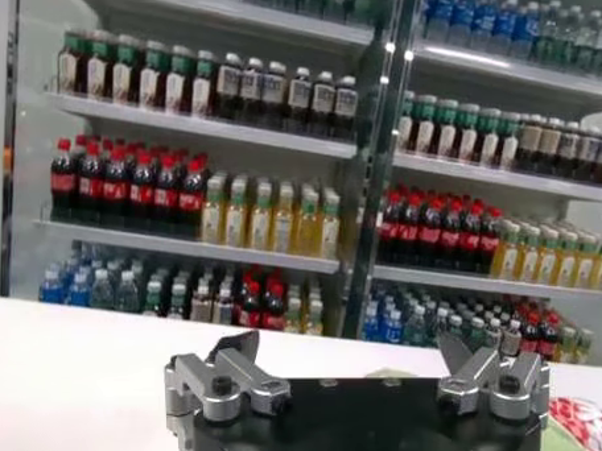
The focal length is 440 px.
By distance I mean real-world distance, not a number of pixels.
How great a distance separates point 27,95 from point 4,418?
1094 mm

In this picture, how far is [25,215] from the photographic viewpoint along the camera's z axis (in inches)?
50.34

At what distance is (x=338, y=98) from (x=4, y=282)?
108.6 cm

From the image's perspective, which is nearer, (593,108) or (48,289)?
(48,289)

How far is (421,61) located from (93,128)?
1166 millimetres

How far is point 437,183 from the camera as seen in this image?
1.670m

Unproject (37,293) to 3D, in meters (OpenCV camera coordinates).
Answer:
(-0.805, 0.209, 1.368)

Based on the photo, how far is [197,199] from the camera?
133.2cm

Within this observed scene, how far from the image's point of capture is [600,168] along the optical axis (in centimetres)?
146.1

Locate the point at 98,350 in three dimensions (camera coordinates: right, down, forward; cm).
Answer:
(-23.7, 14.7, 52.0)

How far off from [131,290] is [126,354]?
2.884ft

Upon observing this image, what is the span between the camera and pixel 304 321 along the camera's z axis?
1435mm

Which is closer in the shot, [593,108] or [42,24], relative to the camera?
[42,24]

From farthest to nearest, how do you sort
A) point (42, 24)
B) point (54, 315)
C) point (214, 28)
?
point (214, 28) > point (42, 24) > point (54, 315)

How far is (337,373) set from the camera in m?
0.552

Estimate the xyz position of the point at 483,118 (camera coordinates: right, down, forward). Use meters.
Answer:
(0.602, -0.353, 1.403)

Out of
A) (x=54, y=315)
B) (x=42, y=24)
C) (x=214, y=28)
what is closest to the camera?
(x=54, y=315)

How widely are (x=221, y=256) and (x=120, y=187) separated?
0.352 meters

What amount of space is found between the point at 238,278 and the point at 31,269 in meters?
0.626

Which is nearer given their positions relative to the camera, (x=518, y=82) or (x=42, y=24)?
(x=42, y=24)

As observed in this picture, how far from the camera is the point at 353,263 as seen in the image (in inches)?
50.87

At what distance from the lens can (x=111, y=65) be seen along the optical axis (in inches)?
50.95

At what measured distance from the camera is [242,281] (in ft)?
4.808
